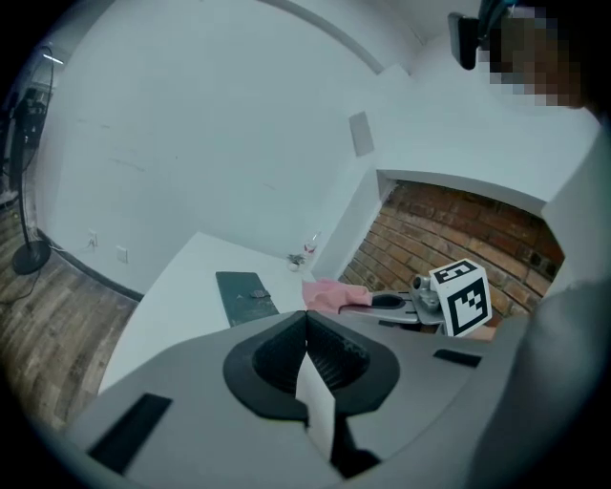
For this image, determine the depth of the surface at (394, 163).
around 570 millimeters
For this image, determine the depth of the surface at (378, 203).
around 746 millimeters
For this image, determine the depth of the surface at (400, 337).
around 61 millimeters
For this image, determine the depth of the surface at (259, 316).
around 340 millimeters
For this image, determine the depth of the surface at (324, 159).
around 711 millimeters
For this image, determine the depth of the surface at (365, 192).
around 702 millimeters
